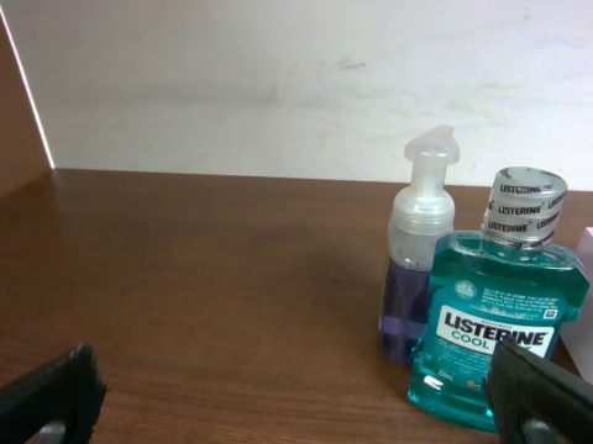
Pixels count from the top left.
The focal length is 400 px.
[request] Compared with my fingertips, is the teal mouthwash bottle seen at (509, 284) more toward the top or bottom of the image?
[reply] Top.
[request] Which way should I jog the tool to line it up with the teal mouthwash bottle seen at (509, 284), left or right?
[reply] Right.
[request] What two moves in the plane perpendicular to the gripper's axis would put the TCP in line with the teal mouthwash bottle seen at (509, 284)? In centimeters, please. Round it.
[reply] 11 centimeters to the right; 5 centimeters down.
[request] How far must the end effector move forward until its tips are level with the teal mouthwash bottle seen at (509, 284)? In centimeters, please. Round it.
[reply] 10 centimeters.
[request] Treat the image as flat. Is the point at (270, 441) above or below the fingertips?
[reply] Below.
